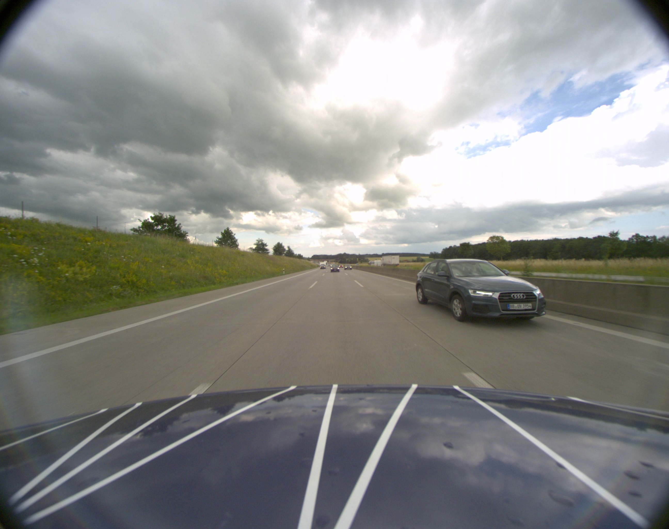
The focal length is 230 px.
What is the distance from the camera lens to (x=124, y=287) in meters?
14.2

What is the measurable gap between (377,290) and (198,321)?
932 cm

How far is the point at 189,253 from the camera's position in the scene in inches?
1104

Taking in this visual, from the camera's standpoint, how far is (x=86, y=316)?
27.2 ft

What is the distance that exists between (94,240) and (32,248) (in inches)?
236

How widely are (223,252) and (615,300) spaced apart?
144ft

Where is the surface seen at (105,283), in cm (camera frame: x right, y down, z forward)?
(-1289, 91, 1312)

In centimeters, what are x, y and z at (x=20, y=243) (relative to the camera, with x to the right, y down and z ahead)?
(-1738, -128, 1296)

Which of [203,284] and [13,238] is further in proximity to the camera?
[203,284]

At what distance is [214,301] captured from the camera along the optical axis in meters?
11.7

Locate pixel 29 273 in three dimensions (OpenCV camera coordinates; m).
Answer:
(-14.17, 0.29, 10.88)

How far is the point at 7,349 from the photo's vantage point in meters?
5.27

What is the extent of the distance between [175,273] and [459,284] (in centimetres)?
2087

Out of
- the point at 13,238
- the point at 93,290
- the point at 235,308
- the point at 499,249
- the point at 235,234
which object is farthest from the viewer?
the point at 235,234

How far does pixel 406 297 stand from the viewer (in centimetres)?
1084

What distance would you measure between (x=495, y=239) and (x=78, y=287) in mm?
65521

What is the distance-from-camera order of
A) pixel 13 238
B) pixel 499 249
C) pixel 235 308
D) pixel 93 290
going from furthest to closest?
pixel 499 249
pixel 13 238
pixel 93 290
pixel 235 308

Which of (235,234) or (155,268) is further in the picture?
(235,234)

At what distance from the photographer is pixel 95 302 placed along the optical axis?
1159 cm

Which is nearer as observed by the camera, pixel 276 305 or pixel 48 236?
pixel 276 305

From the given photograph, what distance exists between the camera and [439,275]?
866 cm

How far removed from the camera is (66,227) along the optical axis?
17998 millimetres

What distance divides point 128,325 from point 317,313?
18.6ft
